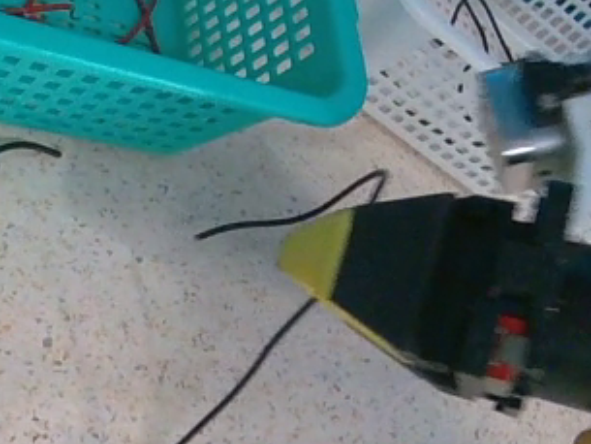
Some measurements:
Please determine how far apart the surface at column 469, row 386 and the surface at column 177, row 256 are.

~165 millimetres

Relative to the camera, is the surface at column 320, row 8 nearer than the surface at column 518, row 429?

Yes

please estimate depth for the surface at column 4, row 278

~307 millimetres

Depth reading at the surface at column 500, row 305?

~242 millimetres

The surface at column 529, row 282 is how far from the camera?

~239 millimetres

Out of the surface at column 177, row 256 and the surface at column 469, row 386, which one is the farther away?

The surface at column 177, row 256

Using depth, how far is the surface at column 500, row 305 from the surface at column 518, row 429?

~248 millimetres

